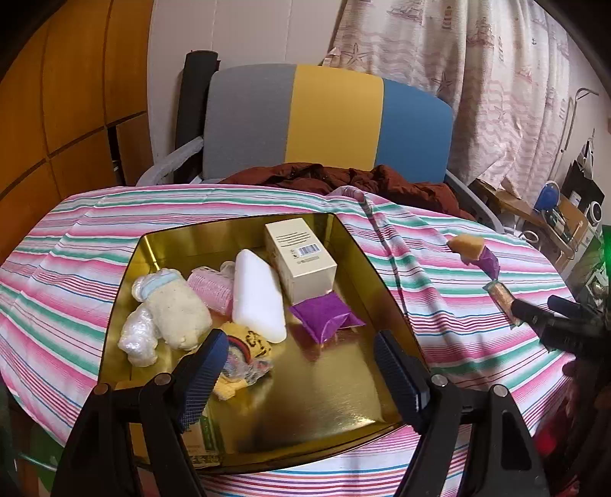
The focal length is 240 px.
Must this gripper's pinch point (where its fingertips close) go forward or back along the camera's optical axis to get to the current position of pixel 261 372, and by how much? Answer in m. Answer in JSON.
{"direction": "forward", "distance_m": 0.044}

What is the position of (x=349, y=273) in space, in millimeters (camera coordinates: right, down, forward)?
(63, 9, 296)

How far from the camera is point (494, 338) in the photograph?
0.251 metres

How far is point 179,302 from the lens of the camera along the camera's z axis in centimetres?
19.6

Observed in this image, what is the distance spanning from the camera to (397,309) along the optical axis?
20.6cm

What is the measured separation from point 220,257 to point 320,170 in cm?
48.3

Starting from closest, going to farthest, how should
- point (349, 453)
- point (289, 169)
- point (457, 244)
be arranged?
point (349, 453)
point (457, 244)
point (289, 169)

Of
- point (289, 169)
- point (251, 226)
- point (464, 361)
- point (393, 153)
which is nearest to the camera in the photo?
point (464, 361)

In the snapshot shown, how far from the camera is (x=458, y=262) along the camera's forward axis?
375 mm

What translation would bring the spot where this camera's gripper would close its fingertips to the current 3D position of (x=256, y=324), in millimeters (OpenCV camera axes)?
(-38, 15, 68)

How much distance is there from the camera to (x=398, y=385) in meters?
0.078

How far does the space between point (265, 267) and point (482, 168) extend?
119.3 cm

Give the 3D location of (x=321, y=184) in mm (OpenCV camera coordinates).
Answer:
(63, -247, 675)

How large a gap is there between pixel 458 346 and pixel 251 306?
24.6 cm

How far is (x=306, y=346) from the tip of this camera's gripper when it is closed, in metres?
0.112

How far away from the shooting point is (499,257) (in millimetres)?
414

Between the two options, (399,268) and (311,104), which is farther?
(311,104)

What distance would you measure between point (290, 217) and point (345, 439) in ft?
0.881

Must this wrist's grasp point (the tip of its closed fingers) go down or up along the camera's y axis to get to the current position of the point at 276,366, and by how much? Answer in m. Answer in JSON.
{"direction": "down", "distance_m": 0.061}

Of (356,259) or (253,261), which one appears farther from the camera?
(356,259)

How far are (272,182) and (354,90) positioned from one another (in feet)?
1.860

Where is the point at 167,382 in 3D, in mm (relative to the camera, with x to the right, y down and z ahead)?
(-48, 42, 68)

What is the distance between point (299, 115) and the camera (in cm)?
80.5

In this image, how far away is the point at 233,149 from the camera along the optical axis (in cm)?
88.7

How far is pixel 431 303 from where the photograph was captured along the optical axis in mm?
277

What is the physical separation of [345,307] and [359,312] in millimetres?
42

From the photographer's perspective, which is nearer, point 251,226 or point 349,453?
point 349,453
